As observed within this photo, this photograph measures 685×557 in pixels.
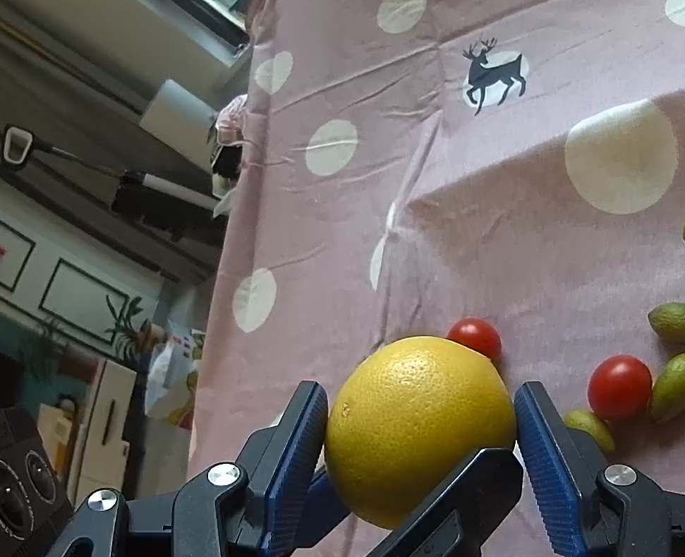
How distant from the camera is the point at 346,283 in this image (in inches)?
14.80

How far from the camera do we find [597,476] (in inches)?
2.65

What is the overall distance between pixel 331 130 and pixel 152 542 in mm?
462

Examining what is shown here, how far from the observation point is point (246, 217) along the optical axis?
50.4 cm

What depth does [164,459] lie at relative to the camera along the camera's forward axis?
1.757 meters

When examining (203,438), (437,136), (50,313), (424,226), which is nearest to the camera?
(424,226)

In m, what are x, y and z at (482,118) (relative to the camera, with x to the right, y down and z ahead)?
(0.111, -0.132, 0.327)

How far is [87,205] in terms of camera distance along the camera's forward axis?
1717 millimetres

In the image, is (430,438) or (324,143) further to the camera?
(324,143)

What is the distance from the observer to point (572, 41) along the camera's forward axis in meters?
0.286

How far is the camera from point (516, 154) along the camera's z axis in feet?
0.801

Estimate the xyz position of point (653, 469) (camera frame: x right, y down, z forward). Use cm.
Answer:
(12.5, 8.1, 13.3)

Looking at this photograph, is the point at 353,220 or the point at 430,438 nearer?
the point at 430,438

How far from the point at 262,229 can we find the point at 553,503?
45.7 cm

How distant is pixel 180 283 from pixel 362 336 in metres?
2.156

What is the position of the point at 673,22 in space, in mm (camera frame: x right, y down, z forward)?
(235, -196, 211)

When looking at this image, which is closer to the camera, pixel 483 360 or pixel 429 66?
pixel 483 360

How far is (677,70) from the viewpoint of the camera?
0.646 ft

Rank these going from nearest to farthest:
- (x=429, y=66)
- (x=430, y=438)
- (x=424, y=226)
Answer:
1. (x=430, y=438)
2. (x=424, y=226)
3. (x=429, y=66)

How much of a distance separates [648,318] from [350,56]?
17.66 inches

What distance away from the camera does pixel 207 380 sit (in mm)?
473

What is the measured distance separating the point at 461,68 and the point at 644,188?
9.88 inches

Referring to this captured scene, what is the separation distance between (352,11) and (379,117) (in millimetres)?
178
